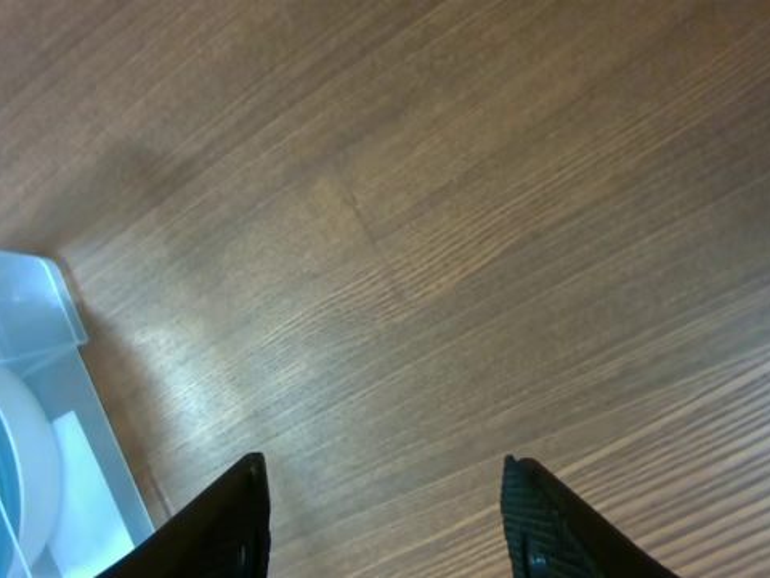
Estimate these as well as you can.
Question: What movement along the gripper's own three axes takes its tips to the container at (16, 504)?
Answer: It needs 22.4 centimeters to the left, 16.9 centimeters down and 14.7 centimeters forward.

